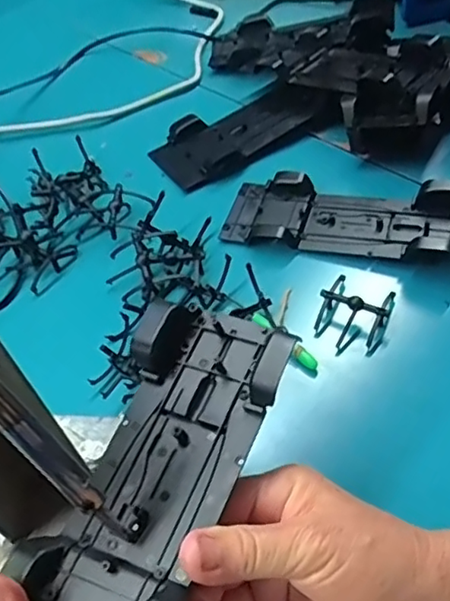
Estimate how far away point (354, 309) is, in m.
0.416
